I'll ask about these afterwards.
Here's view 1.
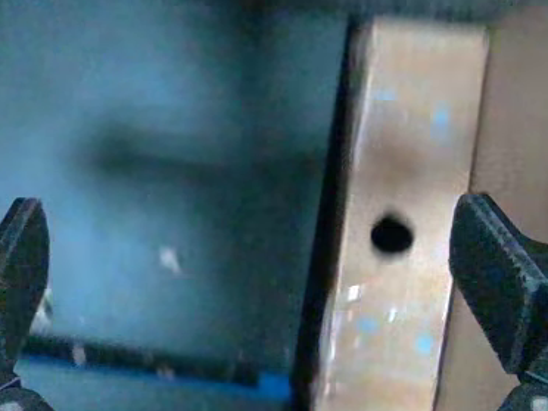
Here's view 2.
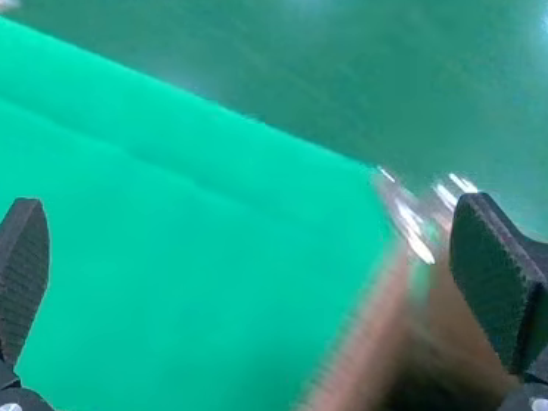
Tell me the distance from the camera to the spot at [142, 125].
about 50.8 cm
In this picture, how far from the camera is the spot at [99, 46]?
about 54.6 cm
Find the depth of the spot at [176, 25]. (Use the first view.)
about 29.7 cm
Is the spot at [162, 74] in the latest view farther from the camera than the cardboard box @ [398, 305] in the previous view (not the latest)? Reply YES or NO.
YES
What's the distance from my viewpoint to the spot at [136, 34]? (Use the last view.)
about 54.5 cm
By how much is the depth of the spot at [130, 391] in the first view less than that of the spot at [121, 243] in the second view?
17.6 cm
